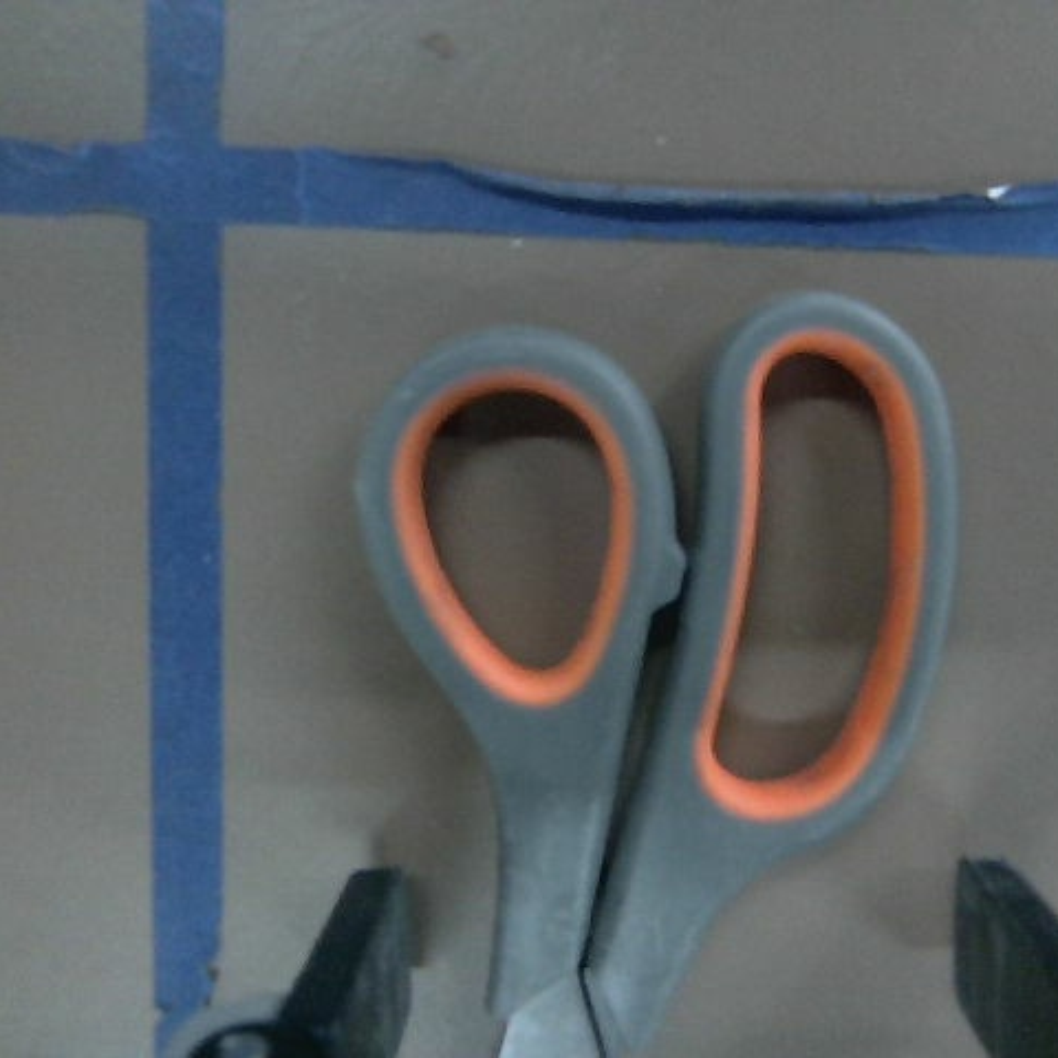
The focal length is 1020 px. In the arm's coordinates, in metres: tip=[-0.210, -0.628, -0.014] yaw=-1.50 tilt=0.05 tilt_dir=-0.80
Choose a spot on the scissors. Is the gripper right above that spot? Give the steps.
Scissors: pixel (607, 909)
Spot straight below the gripper: (676, 901)
Offset right in the picture ≈ -0.012 m
Offset up in the picture ≈ 0.007 m
Picture right, in the arm's axes = (cos(yaw), sin(yaw)) = (cos(-1.50), sin(-1.50)) = (0.071, -0.997)
Picture up, in the arm's axes = (-sin(yaw), cos(yaw)) = (0.997, 0.071)
Move = offset right · picture right + offset up · picture up = -0.012 · (0.071, -0.997) + 0.007 · (0.997, 0.071) = (0.006, 0.012) m
New position = tip + move = (-0.210, -0.628) + (0.006, 0.012) = (-0.204, -0.616) m
Length of the move = √(0.006² + 0.012²) = 0.013 m
Lined up (within 0.02 m)? 0.013 < 0.02, so yes
